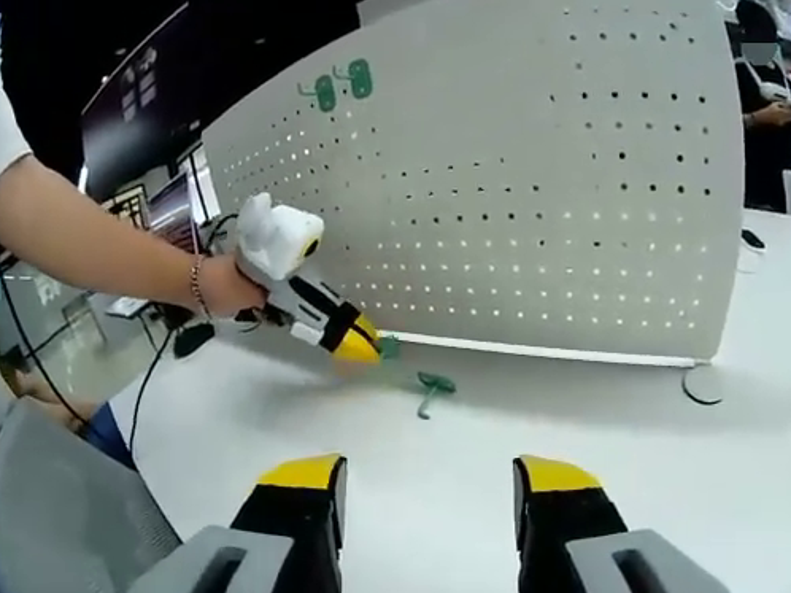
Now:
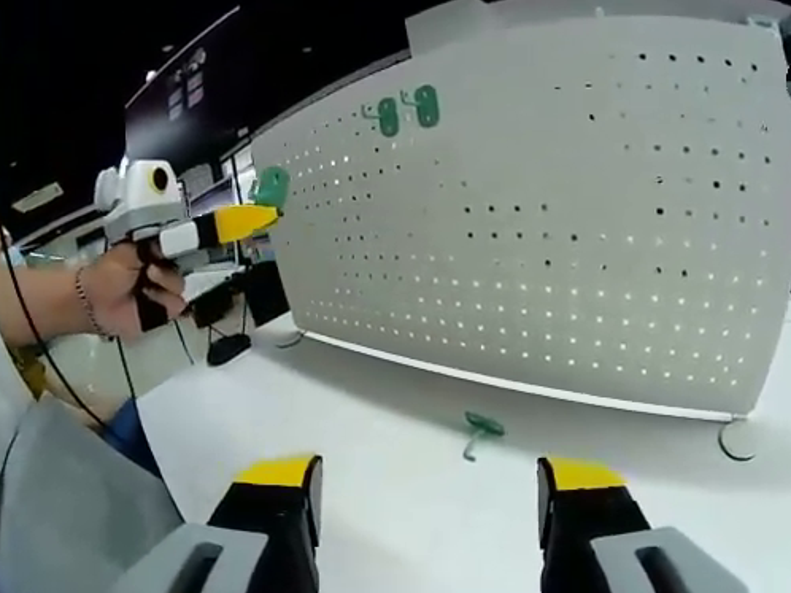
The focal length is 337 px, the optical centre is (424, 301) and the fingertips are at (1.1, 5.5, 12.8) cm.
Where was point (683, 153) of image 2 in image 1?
[625, 110]
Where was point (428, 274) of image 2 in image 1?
[372, 240]
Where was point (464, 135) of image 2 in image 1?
[399, 103]
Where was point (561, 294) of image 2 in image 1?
[505, 248]
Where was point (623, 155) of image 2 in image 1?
[564, 115]
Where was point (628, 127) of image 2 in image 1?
[567, 86]
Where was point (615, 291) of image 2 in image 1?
[559, 240]
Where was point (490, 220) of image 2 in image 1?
[431, 181]
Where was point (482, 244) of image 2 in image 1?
[423, 205]
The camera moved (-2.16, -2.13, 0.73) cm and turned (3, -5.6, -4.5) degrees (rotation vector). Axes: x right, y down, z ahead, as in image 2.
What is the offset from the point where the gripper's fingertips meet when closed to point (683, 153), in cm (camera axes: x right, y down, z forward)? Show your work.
Match in image 1: (625, 110)
Lens distortion: too large to triangulate
Estimated depth ≈ 18.5 cm
Right of the camera ≈ 20.2 cm
Down from the camera ≈ -11.6 cm
From the fingertips = (right, down, depth) - fingertips = (20.2, -11.6, 18.5) - (1.1, 5.5, 12.8) = (19.1, -17.1, 5.7) cm
Between the fingers? no
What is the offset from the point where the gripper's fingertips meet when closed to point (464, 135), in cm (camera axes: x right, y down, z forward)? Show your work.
Match in image 1: (399, 103)
Lens distortion: too large to triangulate
Estimated depth ≈ 28.8 cm
Right of the camera ≈ 3.8 cm
Down from the camera ≈ -15.6 cm
From the fingertips = (right, down, depth) - fingertips = (3.8, -15.6, 28.8) - (1.1, 5.5, 12.8) = (2.7, -21.1, 16.0) cm
Between the fingers? no
